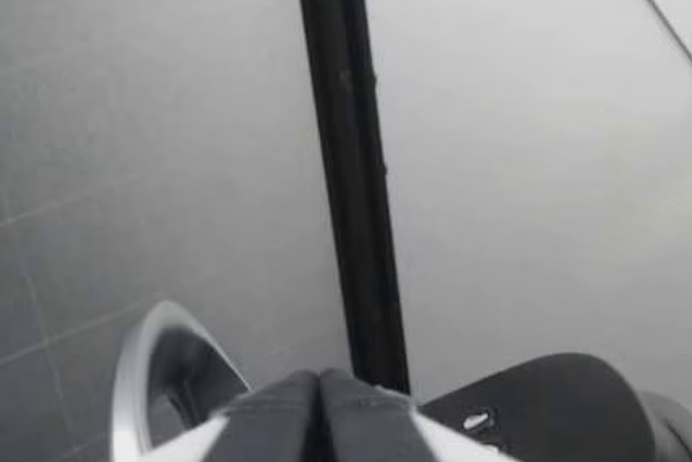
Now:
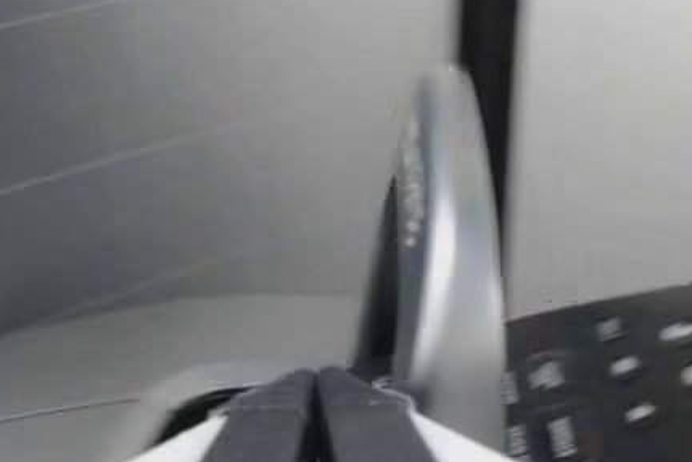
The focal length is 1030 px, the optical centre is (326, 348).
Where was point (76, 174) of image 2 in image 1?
[13, 359]
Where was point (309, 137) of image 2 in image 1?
[214, 299]
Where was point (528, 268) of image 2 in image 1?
[428, 383]
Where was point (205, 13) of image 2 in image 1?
[110, 211]
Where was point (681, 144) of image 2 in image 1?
[548, 257]
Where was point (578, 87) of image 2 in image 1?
[446, 224]
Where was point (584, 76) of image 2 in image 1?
[450, 214]
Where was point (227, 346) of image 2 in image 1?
out of view
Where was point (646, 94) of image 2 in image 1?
[508, 220]
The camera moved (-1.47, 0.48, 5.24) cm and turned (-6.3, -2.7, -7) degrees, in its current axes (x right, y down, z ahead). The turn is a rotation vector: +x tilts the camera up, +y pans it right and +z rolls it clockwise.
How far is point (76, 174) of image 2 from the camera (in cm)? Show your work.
Match in image 1: (13, 359)
Lens distortion: small
With the camera's turn undone = (13, 359) rotated by (6.3, 2.7, 7) degrees = (71, 211)
Shift in y = 211 - 174 = 37 px
Pixels from centre = 211 - 348 = -137 px
Depth = (focal length · move down - pixels from centre · move ahead) / shift = (1030 · 0.48 - (-137) · 5.24) / 37 = (494.4 - (-717.88)) / 37 = 1212.28 / 37 = 32.8 cm
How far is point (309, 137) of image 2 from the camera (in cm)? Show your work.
Match in image 1: (214, 299)
Lens distortion: small
With the camera's turn undone = (214, 299) rotated by (6.3, 2.7, 7) degrees = (276, 175)
Shift in y = 175 - 137 = 38 px
Pixels from centre = 175 - 348 = -173 px
Depth = (focal length · move down - pixels from centre · move ahead) / shift = (1030 · 0.48 - (-173) · 5.24) / 38 = (494.4 - (-906.52)) / 38 = 1400.92 / 38 = 36.9 cm
